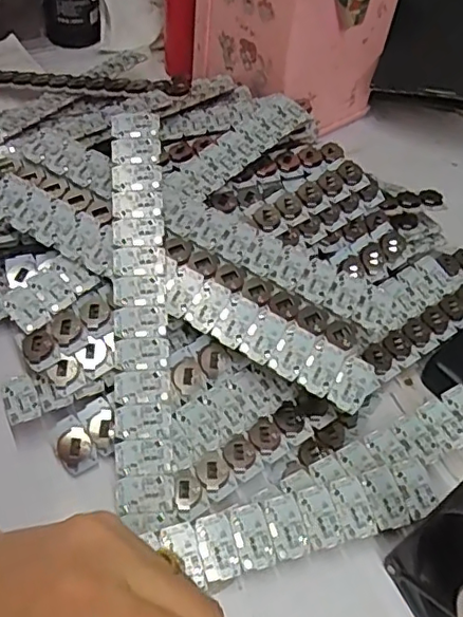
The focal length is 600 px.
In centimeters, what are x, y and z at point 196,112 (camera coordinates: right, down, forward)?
(-2.7, -15.1, 44.7)

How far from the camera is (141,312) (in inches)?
13.29

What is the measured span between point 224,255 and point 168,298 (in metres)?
0.05

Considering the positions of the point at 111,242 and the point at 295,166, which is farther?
the point at 295,166

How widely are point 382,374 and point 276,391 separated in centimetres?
6.8

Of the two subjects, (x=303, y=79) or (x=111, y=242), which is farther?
(x=303, y=79)

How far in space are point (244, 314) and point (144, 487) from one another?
108mm

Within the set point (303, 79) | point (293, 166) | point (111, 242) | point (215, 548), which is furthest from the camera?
point (303, 79)

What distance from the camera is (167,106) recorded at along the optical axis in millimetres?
446

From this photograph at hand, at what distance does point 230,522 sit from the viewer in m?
0.31

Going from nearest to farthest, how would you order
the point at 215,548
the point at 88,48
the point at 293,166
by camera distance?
the point at 215,548
the point at 293,166
the point at 88,48

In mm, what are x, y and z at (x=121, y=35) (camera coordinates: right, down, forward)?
(-115, -285, 597)

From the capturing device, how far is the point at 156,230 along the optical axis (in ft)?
1.15

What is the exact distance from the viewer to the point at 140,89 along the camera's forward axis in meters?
0.47

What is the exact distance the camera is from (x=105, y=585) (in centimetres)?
18.3

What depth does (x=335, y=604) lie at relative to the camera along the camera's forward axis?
307 mm

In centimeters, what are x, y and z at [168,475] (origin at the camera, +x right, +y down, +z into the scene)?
(-3.3, 8.7, 31.7)

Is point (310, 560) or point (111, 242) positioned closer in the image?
point (310, 560)

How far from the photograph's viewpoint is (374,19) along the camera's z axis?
0.48 m

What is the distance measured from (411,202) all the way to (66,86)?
297 mm

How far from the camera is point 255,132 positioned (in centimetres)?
41.6

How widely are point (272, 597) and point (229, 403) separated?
0.330 feet

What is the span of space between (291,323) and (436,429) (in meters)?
0.10
